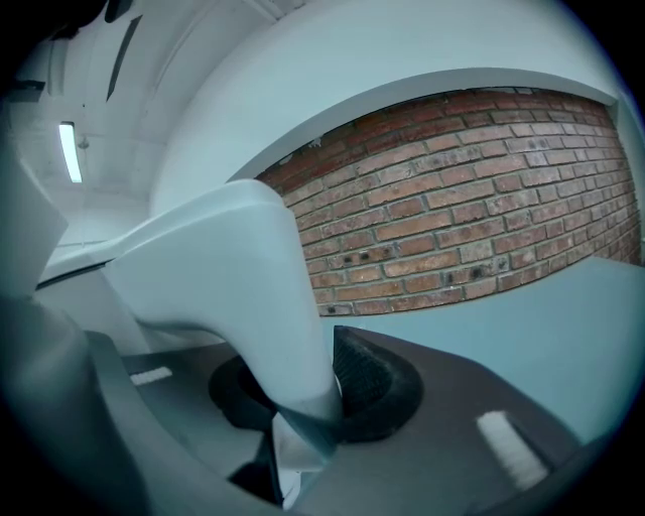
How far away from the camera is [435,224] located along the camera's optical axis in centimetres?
38.0

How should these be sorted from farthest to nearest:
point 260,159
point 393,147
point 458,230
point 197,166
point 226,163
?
1. point 197,166
2. point 226,163
3. point 260,159
4. point 393,147
5. point 458,230

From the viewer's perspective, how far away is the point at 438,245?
1.253 ft

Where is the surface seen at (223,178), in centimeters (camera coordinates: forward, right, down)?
(60.2, -45.0, -34.2)

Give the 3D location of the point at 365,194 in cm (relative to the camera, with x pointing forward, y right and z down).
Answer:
(46.7, 14.8, -19.0)

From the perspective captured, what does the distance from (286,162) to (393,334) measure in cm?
73.5

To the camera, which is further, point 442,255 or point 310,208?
point 310,208

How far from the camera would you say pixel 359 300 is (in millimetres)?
511

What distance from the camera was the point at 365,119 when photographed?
427 millimetres

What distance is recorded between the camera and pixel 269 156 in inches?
20.57

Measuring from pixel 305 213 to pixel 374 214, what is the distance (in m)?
0.256

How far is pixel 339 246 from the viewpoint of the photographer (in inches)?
20.74

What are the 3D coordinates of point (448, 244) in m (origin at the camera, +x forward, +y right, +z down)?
(0.367, 0.378, -0.023)

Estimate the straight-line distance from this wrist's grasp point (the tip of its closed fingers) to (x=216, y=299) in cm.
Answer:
7.4

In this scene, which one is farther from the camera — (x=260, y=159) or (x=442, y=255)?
(x=260, y=159)

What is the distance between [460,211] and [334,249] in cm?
42.0

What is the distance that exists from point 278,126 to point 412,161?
46.2cm

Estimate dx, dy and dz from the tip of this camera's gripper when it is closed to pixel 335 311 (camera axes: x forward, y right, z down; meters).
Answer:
(0.450, 0.065, 0.175)

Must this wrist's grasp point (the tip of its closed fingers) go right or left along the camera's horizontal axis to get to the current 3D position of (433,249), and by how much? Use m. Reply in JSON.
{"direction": "right", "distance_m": 0.344}

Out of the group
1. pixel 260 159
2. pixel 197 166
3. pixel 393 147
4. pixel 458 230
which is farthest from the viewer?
pixel 197 166

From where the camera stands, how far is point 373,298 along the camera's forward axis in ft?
1.601

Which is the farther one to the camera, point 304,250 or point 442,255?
point 304,250

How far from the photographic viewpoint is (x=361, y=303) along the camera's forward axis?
50.7 centimetres

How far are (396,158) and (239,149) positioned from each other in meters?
0.618

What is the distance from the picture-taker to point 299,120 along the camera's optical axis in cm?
39.6

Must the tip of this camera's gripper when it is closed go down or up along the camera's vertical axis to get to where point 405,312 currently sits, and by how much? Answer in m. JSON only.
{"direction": "down", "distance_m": 0.146}

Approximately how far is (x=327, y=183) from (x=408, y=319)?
527 mm
